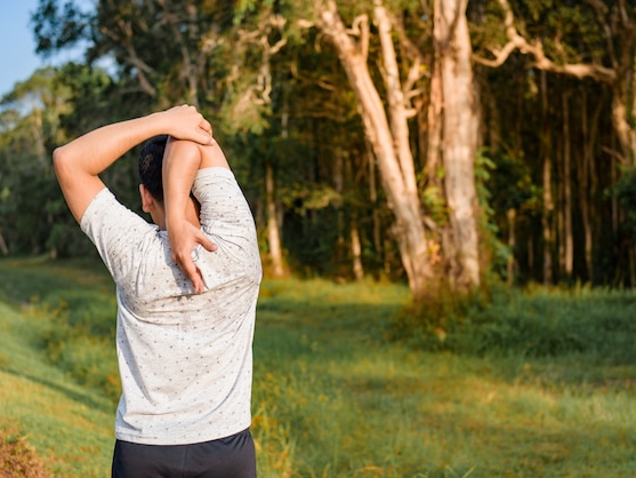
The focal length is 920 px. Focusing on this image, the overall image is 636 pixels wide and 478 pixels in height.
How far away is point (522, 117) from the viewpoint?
2516 centimetres

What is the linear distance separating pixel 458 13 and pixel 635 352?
531 centimetres

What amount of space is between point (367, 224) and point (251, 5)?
49.8ft

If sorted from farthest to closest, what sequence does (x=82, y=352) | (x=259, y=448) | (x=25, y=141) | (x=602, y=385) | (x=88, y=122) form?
(x=25, y=141) > (x=88, y=122) > (x=82, y=352) > (x=602, y=385) > (x=259, y=448)

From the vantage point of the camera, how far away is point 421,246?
13695 millimetres

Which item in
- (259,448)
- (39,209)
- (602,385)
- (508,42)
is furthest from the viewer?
(39,209)

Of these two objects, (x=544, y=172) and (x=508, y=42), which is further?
(x=544, y=172)

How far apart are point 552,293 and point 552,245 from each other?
951cm

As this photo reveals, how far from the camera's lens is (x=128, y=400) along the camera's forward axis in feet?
8.21

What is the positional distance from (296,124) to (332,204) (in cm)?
259

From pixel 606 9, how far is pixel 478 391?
36.7ft

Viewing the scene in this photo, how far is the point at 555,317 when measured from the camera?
498 inches

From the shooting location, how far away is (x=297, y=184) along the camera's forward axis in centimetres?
2568

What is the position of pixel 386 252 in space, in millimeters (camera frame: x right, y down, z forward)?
(1829, 350, 24513)

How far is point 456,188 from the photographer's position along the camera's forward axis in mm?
13464

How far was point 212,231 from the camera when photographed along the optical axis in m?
2.46

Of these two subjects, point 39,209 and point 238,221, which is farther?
point 39,209

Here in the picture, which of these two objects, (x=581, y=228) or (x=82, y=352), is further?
(x=581, y=228)

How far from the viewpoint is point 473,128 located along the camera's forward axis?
13.7m

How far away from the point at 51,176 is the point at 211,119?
28.0 metres

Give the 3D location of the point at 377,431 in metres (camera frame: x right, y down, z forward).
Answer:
(0.51, 1.66, 7.93)

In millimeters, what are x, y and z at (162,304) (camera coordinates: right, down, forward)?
(-415, 176, 2462)

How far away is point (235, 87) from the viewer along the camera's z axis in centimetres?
1424
